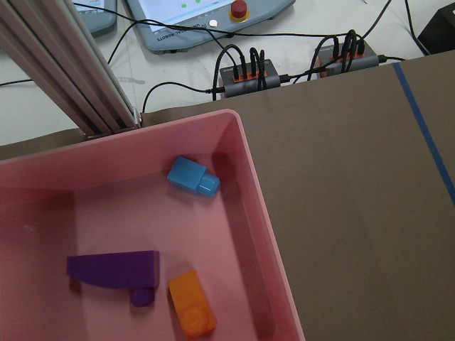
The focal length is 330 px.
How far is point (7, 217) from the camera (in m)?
0.41
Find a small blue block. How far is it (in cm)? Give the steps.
Pixel: (188, 175)
Opposite edges: (171, 168), (218, 188)
Apparent size = sqrt((218 - 171)^2 + (188 - 168)^2) = 51 px
Real size ≈ 6.0 cm
Distance = focal length * real size / apparent size = 330 * 6.0 / 51 = 38.8 cm
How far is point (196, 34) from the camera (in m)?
0.59
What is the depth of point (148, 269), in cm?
35.0
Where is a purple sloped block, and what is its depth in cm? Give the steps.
Pixel: (124, 270)
Opposite edges: (74, 278), (158, 278)
Apparent size = 158 - 74 = 84 px
Real size ≈ 8.9 cm
Distance = focal length * real size / apparent size = 330 * 8.9 / 84 = 35.0 cm
